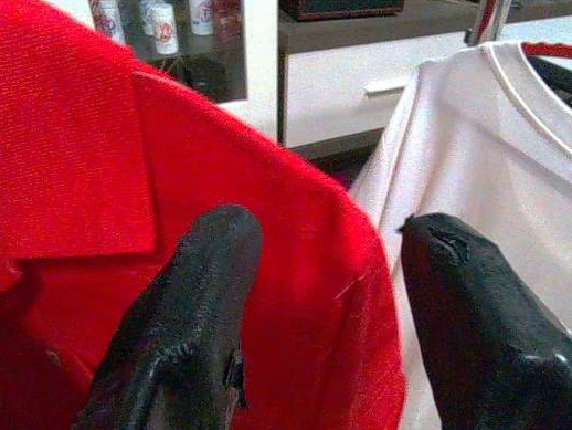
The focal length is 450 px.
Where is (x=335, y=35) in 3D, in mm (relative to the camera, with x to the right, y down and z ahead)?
(95, -344, 839)

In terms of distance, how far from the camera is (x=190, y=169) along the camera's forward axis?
0.458 feet

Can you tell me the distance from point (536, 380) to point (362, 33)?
0.894 metres

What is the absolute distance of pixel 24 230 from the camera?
6.16 inches

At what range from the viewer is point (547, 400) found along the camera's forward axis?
0.190ft

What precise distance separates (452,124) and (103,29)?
2.001 ft

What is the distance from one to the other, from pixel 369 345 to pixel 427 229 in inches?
3.49

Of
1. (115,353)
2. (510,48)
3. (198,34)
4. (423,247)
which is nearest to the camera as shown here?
(115,353)

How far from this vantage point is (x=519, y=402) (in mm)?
60

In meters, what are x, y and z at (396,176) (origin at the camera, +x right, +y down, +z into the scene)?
(0.091, -0.032, 0.362)

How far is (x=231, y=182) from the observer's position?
139 mm

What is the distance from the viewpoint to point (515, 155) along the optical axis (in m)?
0.293

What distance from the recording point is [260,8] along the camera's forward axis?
73.6 centimetres

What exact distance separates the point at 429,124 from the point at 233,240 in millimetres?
296

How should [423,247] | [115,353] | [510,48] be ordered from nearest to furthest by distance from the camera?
[115,353], [423,247], [510,48]

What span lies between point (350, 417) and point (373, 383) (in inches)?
0.72

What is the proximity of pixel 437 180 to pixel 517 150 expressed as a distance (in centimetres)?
6.8

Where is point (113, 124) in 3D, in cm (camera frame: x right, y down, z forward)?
(-5.2, -2.7, 13.4)

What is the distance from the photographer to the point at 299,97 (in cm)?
88.9

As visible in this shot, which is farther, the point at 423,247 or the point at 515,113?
the point at 515,113

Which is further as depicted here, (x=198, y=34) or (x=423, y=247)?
(x=198, y=34)

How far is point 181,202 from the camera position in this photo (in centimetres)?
14.7
